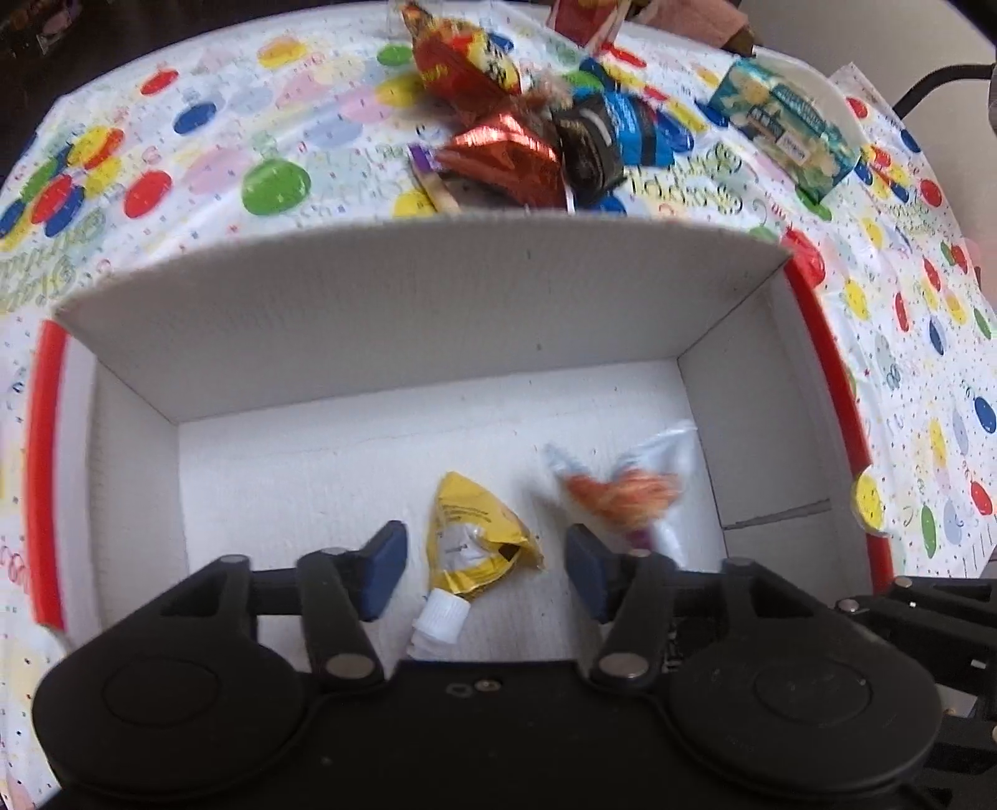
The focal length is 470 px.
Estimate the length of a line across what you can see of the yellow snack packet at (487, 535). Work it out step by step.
Actual span: about 3.9 cm
Opposite edges: (476, 594), (495, 498)
Span in the image = sqrt((495 - 476)^2 + (594 - 498)^2) = 98 px
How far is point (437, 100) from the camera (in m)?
0.290
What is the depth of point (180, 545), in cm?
17.1
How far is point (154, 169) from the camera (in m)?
0.231
